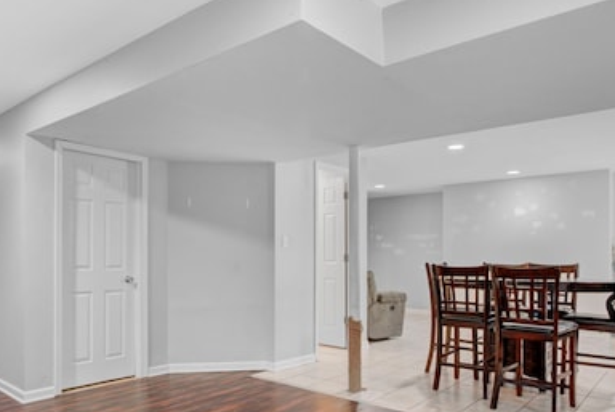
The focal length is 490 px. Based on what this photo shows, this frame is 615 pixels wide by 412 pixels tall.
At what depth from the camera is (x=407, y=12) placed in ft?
8.10

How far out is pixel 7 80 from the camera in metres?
3.40

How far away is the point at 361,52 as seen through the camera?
236 cm

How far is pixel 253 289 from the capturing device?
479cm

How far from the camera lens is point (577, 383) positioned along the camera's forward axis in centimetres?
415

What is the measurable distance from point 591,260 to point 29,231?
7.51m

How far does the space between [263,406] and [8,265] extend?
7.82 feet

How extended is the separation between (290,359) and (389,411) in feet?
5.12

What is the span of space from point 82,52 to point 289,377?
10.2 ft

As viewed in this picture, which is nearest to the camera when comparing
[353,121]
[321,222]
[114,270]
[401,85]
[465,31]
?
[465,31]

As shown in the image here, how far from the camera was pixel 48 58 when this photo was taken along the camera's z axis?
10.0ft

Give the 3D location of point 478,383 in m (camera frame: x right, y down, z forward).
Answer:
(1.49, 1.57, 4.17)

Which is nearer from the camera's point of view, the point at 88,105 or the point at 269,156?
the point at 88,105

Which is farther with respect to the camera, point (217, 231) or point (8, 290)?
point (217, 231)

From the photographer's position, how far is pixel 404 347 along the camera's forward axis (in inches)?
230

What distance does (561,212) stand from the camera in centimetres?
773

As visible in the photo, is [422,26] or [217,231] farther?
[217,231]

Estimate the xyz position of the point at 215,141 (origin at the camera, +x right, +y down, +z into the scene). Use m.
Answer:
(-0.75, -0.50, 3.99)

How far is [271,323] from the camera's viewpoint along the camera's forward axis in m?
4.73

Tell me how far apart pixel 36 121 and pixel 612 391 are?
4999 millimetres

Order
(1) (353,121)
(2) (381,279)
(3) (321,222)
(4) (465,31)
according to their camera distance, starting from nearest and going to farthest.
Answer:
(4) (465,31), (1) (353,121), (3) (321,222), (2) (381,279)

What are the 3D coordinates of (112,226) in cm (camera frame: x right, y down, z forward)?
(-177, 20, 439)

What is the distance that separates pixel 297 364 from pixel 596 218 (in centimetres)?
532
